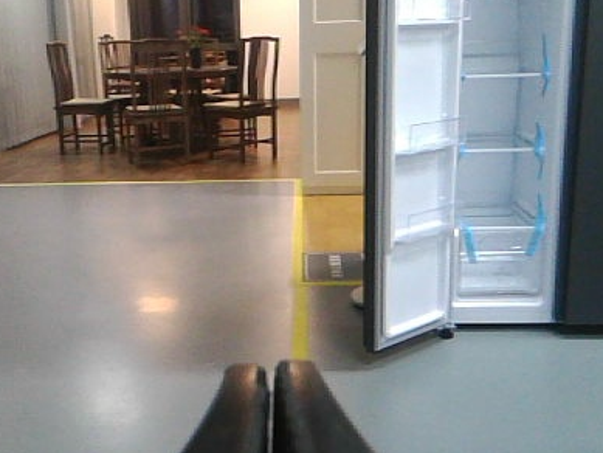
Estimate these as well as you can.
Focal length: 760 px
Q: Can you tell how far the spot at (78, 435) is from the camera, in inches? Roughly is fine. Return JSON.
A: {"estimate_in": 79}
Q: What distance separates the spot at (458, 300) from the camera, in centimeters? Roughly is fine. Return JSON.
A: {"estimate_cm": 268}
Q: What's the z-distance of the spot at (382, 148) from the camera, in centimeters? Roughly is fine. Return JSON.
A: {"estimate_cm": 223}
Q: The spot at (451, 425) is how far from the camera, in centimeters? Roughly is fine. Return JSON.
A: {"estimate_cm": 203}
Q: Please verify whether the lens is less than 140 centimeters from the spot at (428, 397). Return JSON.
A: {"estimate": false}
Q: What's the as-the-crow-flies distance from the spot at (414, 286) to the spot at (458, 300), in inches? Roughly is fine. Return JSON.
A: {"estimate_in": 12}
